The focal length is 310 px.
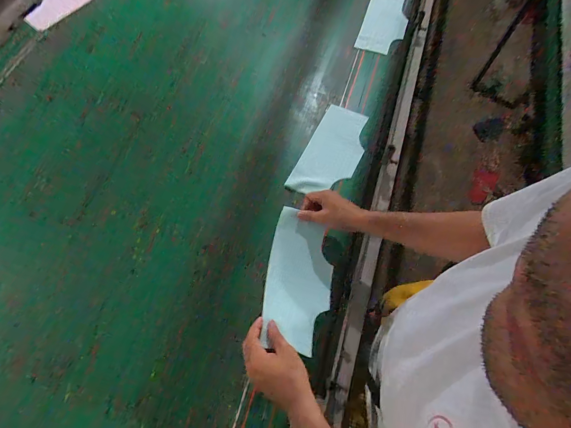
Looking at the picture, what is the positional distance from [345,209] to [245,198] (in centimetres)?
39.4

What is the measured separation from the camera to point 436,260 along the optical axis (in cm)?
58.3

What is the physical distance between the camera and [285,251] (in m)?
0.624

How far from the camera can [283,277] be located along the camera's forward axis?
23.99 inches

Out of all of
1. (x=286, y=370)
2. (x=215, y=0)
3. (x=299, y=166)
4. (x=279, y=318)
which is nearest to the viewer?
(x=286, y=370)

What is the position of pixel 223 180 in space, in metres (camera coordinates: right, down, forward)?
(-0.179, -0.098, 0.897)

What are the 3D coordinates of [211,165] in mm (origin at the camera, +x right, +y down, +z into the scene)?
(-209, -137, 884)

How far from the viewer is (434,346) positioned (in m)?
0.351

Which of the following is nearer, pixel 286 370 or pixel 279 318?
pixel 286 370

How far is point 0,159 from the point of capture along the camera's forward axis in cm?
85.8

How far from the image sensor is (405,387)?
1.284 ft

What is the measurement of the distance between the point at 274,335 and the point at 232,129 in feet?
1.849

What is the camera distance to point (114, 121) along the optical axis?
94.0cm

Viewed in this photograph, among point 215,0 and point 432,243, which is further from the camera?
point 215,0

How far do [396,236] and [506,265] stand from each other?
1.006ft

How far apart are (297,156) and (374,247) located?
389mm

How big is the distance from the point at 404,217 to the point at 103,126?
0.873m

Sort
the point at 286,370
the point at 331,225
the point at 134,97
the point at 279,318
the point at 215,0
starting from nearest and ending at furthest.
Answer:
the point at 286,370 < the point at 279,318 < the point at 331,225 < the point at 134,97 < the point at 215,0

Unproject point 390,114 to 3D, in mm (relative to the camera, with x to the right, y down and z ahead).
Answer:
(423, -400, 1248)

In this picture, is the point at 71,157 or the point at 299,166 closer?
the point at 299,166

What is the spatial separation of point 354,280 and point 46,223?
944 millimetres

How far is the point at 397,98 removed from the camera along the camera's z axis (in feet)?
3.915

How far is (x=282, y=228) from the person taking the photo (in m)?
0.631
